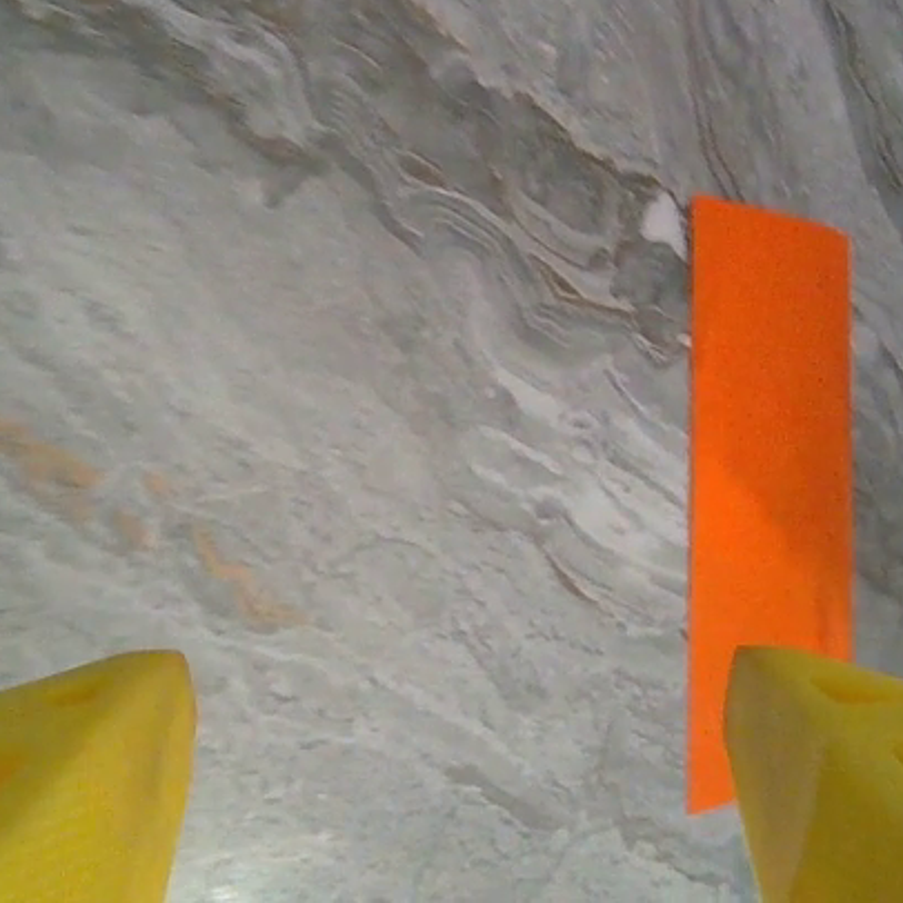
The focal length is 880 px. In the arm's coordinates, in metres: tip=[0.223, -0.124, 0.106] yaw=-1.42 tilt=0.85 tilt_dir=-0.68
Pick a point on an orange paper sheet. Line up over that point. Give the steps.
Orange paper sheet: at (772, 459)
Going straight down, the gripper lands at: (137, 589)
Error right in the picture ≈ 0.222 m
Error up in the picture ≈ 0.022 m
Picture right, in the arm's axes = (cos(yaw), sin(yaw)) = (cos(-1.42), sin(-1.42)) = (0.150, -0.989)
Picture up, in the arm's axes = (-sin(yaw), cos(yaw)) = (0.989, 0.150)
Move = error right × picture right + error up × picture up = 0.222 × (0.150, -0.989) + 0.022 × (0.989, 0.150) = (0.055, -0.216) m
Goal = tip + move = (0.223, -0.124) + (0.055, -0.216) = (0.278, -0.340) m
Length of the move = √(0.055² + (-0.216)²) = 0.223 m
Already lined up (within 0.02 m)? 0.223 ≥ 0.02, so no
